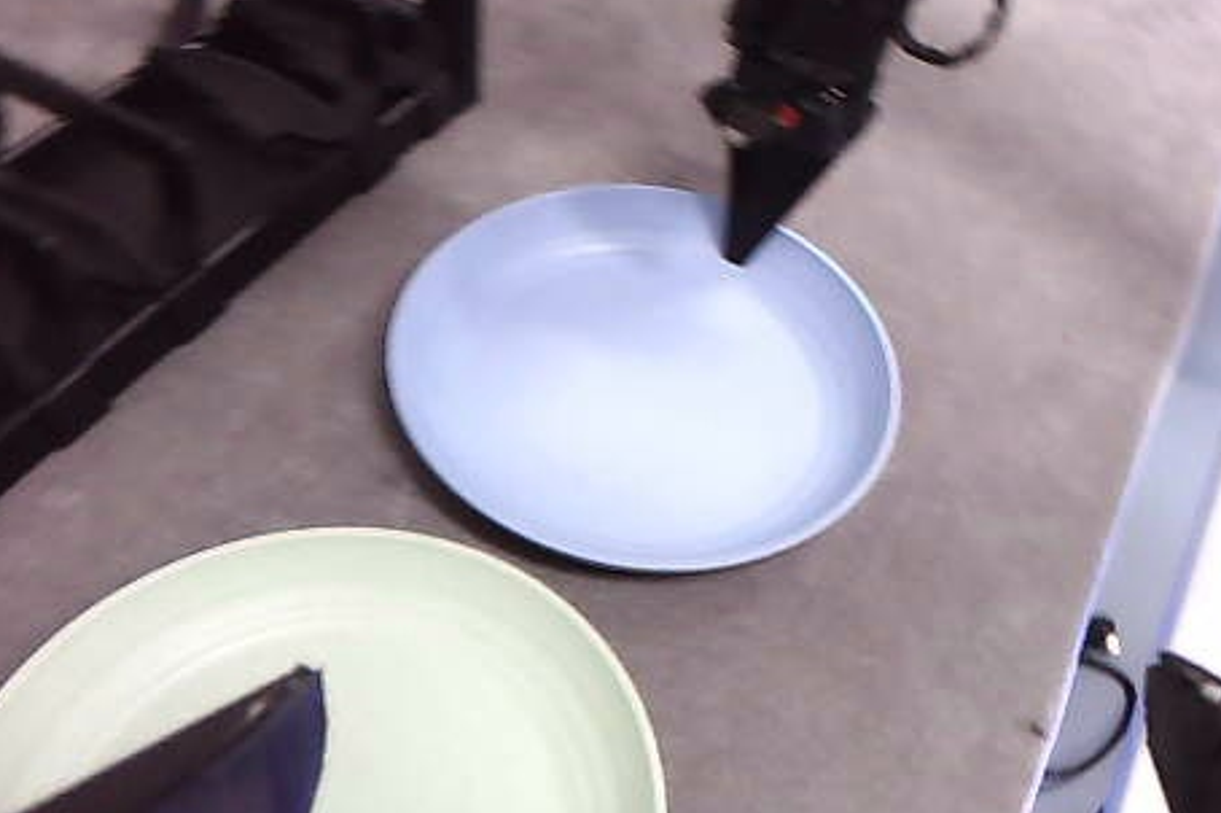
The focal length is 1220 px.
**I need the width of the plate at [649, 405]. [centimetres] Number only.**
20.3

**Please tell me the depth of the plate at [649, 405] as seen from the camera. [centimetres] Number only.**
49.1

